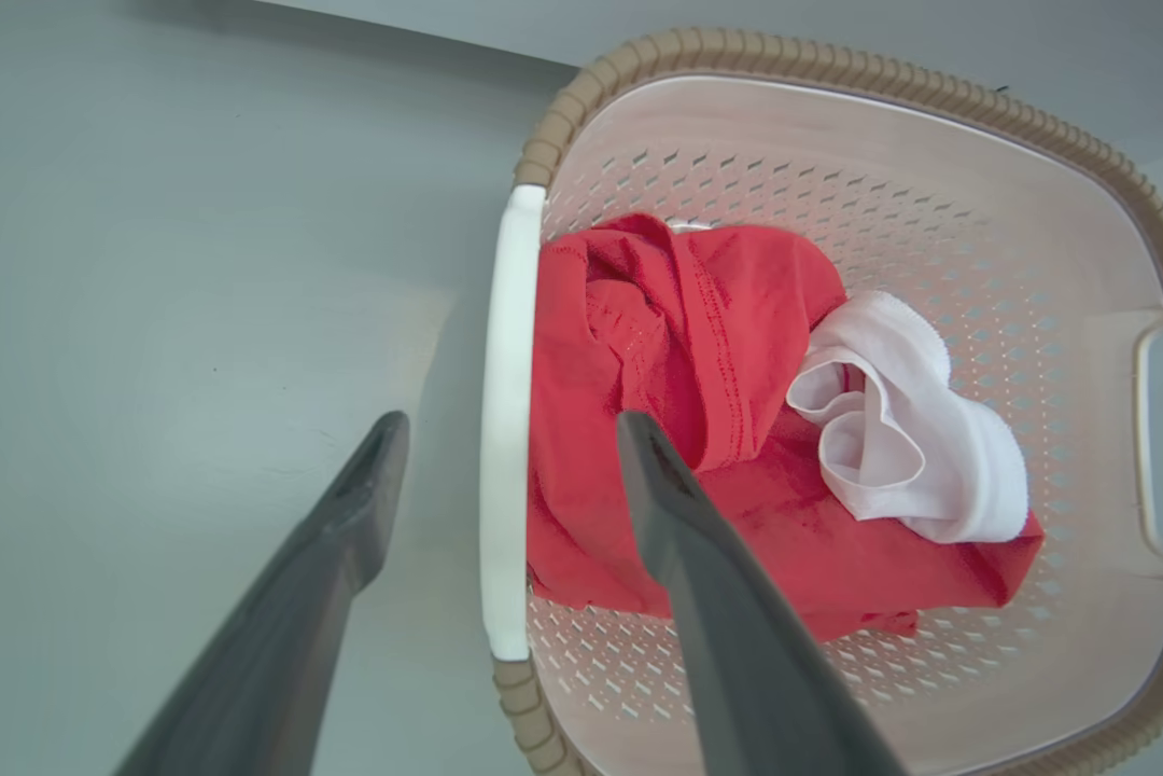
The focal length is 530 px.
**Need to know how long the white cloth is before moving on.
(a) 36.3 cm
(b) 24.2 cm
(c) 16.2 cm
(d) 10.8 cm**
(d)

